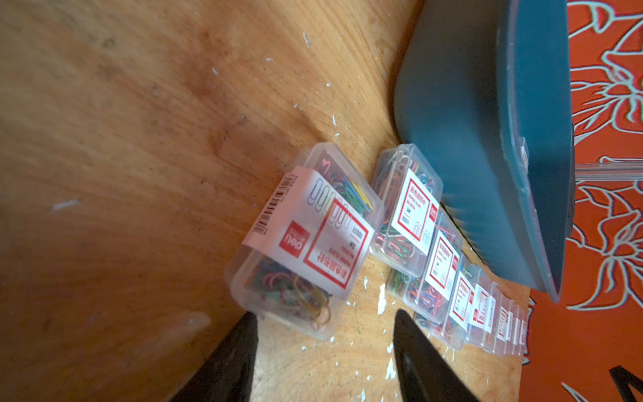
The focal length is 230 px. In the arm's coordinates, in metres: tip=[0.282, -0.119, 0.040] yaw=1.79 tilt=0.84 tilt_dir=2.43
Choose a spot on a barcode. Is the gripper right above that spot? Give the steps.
Barcode: pixel (260, 228)
Going straight down, the gripper lands at: (325, 322)
Error right in the image ≈ -0.024 m
Error up in the image ≈ 0.038 m
Image right, in the arm's axes = (cos(yaw), sin(yaw)) = (cos(1.79), sin(1.79)) = (-0.217, 0.976)
Image up, in the arm's axes = (-sin(yaw), cos(yaw)) = (-0.976, -0.217)
Move = error right × image right + error up × image up = -0.024 × (-0.217, 0.976) + 0.038 × (-0.976, -0.217) = (-0.032, -0.032) m
Goal = tip + move = (0.282, -0.119) + (-0.032, -0.032) = (0.250, -0.151) m
Distance to move = √((-0.032)² + (-0.032)²) = 0.045 m
Lined up (within 0.02 m)? 0.045 ≥ 0.02, so no
